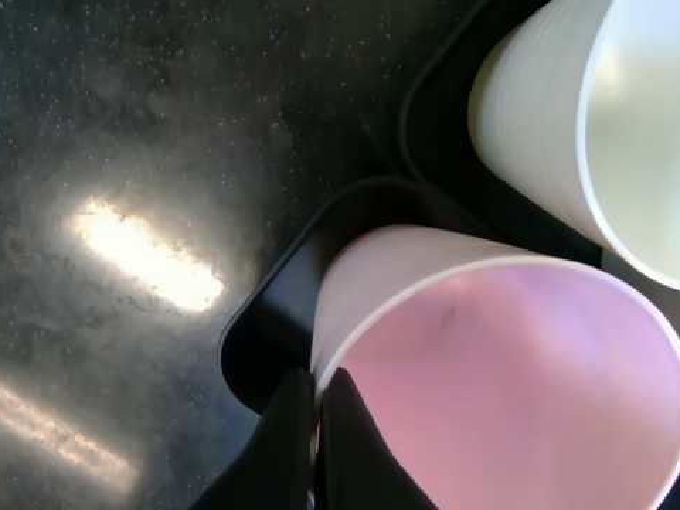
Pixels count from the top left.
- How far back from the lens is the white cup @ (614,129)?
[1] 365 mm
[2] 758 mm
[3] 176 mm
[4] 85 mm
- [3]
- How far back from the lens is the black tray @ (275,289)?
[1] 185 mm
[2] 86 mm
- [1]
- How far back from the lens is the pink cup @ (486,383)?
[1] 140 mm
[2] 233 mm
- [1]
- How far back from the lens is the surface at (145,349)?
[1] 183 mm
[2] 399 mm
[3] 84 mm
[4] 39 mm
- [1]
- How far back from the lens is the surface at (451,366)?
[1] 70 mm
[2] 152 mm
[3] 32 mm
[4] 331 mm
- [2]
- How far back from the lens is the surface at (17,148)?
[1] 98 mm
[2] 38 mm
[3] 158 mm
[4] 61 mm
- [3]
